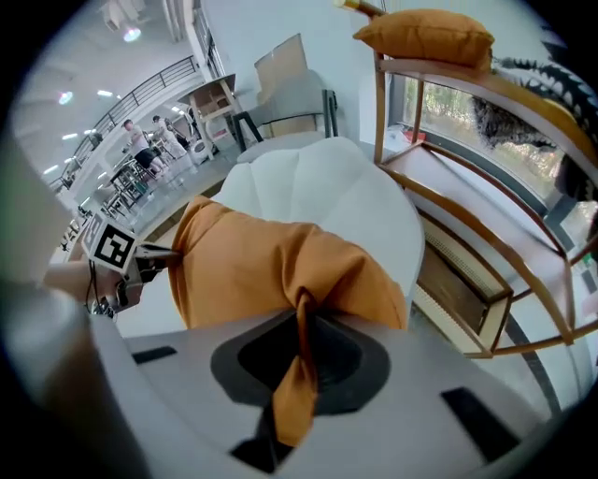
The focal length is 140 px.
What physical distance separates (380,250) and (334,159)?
0.839 ft

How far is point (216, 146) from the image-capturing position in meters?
1.544

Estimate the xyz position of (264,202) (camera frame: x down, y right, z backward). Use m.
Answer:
(-0.160, -0.170, -0.596)

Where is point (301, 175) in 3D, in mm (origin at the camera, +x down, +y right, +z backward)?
(-207, -7, -436)

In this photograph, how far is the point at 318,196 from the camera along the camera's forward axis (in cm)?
39.0

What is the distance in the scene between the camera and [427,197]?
9.01 inches

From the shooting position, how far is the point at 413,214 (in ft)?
0.733

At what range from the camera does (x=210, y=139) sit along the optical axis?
1446mm

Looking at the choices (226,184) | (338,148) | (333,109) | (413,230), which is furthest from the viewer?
(226,184)

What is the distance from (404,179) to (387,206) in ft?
0.280

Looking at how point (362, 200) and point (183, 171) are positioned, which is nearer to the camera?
point (362, 200)

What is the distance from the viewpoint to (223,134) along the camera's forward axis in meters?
1.464

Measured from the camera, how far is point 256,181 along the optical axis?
0.566 metres

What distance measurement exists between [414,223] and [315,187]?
0.271 m

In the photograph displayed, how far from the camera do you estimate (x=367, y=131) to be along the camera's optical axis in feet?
1.844

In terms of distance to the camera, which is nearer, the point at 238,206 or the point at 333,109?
the point at 333,109

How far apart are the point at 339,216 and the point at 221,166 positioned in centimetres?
156.4

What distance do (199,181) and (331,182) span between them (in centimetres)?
152.8

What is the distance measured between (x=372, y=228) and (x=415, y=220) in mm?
85

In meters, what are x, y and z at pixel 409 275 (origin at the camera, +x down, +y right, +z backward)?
(0.068, 0.197, -0.220)

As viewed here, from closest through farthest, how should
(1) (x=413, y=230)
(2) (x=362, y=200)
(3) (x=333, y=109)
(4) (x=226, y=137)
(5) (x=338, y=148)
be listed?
(1) (x=413, y=230) < (2) (x=362, y=200) < (5) (x=338, y=148) < (3) (x=333, y=109) < (4) (x=226, y=137)

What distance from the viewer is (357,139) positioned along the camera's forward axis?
581mm
